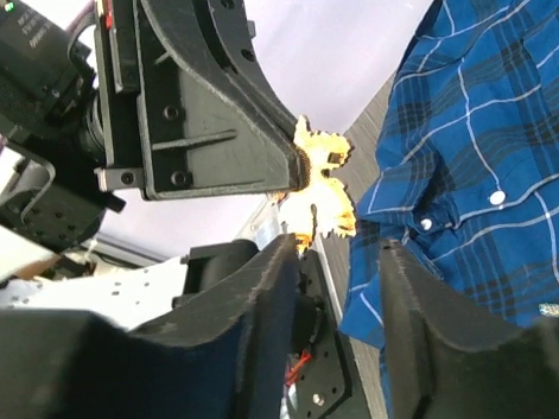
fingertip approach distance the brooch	2.4 centimetres
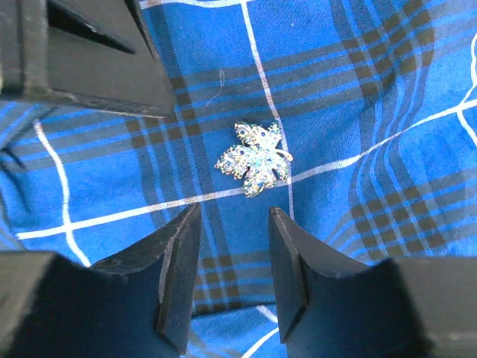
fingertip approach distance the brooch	2.9 centimetres
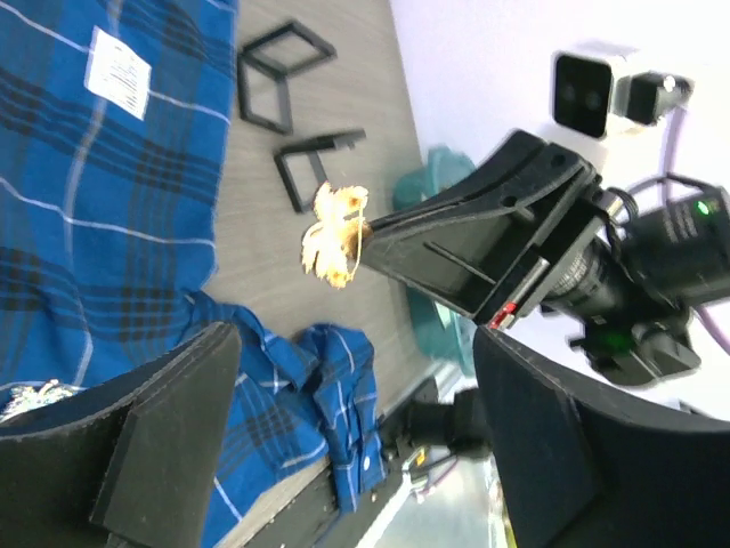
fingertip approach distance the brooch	6.0 centimetres
